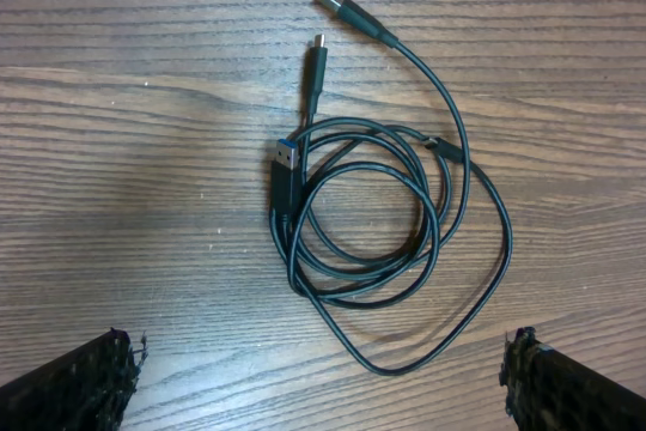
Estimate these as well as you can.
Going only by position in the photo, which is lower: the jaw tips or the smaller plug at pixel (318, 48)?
the jaw tips
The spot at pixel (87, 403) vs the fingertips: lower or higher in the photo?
lower
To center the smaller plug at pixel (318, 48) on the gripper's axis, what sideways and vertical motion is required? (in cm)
0.3 left, 6.1 up
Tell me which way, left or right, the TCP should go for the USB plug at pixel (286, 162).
left
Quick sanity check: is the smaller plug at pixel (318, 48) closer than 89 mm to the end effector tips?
no
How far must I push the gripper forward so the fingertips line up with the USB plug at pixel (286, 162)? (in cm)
12.2
